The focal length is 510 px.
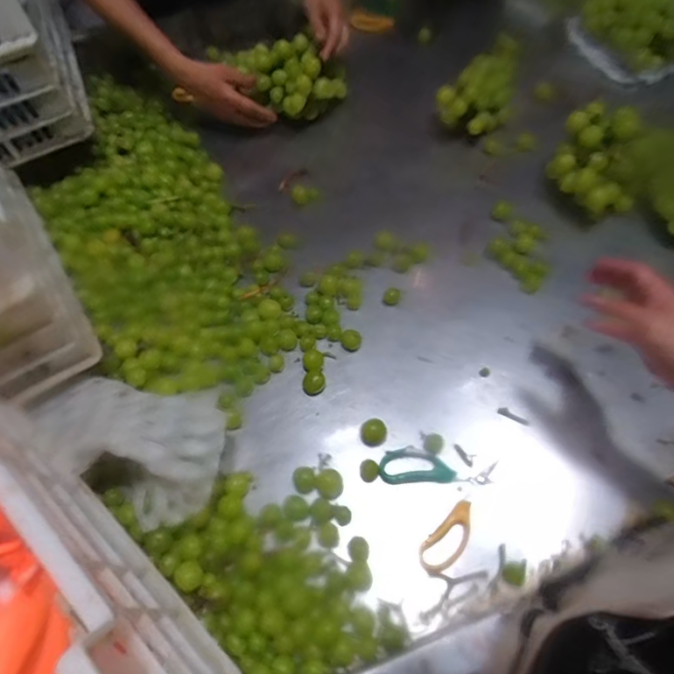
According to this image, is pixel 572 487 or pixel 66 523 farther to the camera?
pixel 572 487

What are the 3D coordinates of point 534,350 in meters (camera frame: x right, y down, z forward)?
(0.243, 0.017, 0.632)

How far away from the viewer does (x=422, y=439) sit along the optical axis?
59.4cm

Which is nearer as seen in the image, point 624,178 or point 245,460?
point 245,460

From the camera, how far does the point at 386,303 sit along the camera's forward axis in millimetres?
683

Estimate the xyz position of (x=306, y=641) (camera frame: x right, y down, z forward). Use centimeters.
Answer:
(-2.9, 28.9, 48.7)

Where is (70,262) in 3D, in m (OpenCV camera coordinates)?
(-0.401, -0.112, 0.770)

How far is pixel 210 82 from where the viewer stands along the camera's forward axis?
2.512ft

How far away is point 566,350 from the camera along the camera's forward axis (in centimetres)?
62.8

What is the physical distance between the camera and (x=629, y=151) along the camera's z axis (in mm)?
644

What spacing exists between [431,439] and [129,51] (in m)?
0.798

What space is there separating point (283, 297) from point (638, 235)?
471mm

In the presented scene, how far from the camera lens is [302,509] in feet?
1.814

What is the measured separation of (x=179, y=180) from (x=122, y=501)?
1.507ft

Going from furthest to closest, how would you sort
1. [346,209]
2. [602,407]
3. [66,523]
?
[346,209], [602,407], [66,523]

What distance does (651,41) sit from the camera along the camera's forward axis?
0.728 meters

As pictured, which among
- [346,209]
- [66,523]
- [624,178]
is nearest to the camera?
[66,523]

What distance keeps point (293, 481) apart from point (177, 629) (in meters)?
0.190

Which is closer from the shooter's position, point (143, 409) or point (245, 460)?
point (143, 409)

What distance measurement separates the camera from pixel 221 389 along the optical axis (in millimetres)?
634

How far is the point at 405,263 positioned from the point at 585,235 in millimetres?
240

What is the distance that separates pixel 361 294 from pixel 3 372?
1.382ft

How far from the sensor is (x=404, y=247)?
28.18 inches
